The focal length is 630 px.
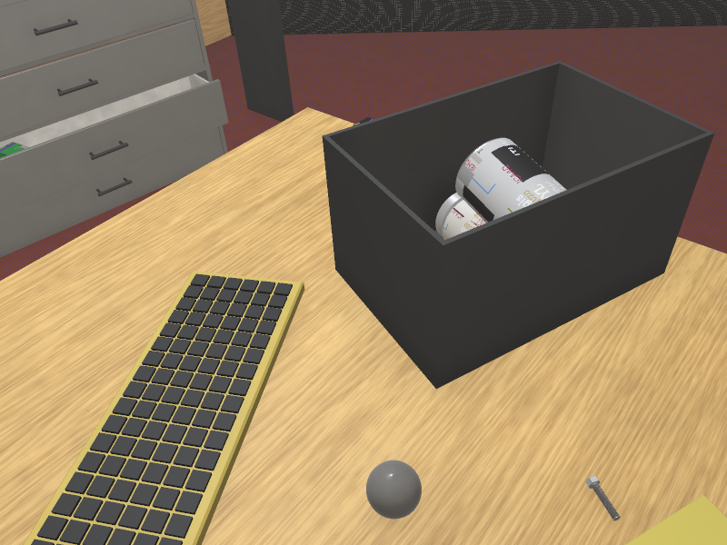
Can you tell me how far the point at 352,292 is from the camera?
2.232ft

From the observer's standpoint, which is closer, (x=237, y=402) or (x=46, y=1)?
(x=237, y=402)

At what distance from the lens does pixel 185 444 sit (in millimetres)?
527

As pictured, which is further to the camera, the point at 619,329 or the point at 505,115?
the point at 505,115

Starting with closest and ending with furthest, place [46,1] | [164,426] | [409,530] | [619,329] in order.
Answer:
[409,530] → [164,426] → [619,329] → [46,1]

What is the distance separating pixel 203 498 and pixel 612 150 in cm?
53.5

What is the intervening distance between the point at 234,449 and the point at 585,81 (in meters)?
0.519

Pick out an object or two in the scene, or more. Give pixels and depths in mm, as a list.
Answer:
- keyboard (175, 419): 544 mm
- bolt (602, 496): 484 mm
- ball (393, 489): 460 mm

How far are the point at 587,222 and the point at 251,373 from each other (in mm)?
331

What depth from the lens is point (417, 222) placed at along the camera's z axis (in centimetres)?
48.8

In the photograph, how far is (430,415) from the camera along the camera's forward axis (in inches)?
21.86

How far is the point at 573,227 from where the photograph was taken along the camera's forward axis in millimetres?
540

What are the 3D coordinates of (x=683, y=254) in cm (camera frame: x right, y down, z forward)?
(36.0, -2.0, 70.2)

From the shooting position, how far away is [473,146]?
70.4cm

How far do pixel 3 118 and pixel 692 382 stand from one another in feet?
5.884

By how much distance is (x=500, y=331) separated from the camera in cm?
57.6

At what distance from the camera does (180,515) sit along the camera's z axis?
47.7 cm

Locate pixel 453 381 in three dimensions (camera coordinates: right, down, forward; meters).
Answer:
(0.083, 0.102, 0.582)
